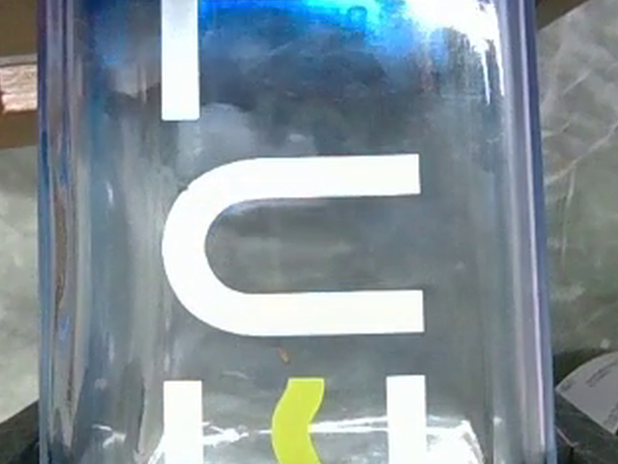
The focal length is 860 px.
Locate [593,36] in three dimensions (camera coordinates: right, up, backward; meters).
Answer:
(0.112, 0.077, -0.335)

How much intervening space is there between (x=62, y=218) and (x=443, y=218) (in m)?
0.043

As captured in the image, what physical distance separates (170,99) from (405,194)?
2.9cm

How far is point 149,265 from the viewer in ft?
0.314

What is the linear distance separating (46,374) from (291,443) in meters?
0.029

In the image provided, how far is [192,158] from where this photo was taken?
9.8cm

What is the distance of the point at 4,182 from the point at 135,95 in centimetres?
20.4

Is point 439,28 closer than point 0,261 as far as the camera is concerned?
Yes

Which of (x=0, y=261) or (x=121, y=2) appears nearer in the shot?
(x=121, y=2)

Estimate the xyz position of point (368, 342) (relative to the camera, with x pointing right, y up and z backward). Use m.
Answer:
(0.007, -0.012, -0.093)

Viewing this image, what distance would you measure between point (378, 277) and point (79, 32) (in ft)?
0.145

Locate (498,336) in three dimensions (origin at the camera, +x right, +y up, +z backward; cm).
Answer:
(2.1, -1.2, -9.3)

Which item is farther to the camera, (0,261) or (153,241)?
(0,261)

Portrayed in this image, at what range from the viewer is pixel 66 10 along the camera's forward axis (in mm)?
102

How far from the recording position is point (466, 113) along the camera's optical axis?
98 millimetres

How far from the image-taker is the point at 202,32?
100 mm

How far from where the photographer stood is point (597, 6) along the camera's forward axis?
0.337 meters

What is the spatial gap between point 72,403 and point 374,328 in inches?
1.34

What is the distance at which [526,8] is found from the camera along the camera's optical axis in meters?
0.102

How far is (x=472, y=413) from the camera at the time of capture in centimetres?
9.2

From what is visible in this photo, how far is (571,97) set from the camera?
0.332 metres
